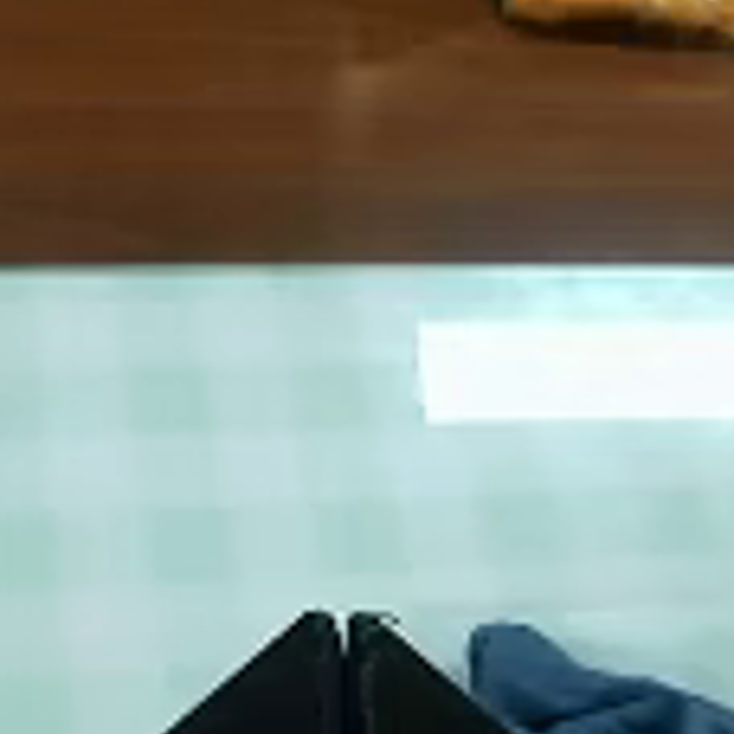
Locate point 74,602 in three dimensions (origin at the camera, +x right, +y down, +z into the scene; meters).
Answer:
(-0.121, 0.097, 0.634)

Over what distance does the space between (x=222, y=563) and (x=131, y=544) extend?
1.54 inches

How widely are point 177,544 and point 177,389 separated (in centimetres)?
8.2

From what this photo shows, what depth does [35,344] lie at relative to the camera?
0.708 meters

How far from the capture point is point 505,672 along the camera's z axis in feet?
2.138

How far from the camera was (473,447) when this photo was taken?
72.5cm

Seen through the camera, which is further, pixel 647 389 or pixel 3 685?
pixel 647 389

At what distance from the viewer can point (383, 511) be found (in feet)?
2.275

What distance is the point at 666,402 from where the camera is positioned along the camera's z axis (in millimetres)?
767

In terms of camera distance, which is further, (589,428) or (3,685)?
(589,428)

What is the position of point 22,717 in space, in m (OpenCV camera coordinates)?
(-0.135, 0.137, 0.600)

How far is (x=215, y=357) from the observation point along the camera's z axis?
725 millimetres

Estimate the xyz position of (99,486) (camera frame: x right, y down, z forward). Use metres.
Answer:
(-0.116, 0.052, 0.670)

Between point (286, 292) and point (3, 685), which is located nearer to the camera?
point (3, 685)

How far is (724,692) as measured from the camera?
2.215 ft

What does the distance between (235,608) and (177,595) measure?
0.98 inches

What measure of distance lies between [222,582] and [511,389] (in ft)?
0.600

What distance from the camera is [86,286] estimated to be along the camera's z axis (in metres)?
0.734

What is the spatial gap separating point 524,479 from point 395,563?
0.081 metres

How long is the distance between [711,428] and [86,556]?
0.314 m

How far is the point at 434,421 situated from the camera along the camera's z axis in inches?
28.74
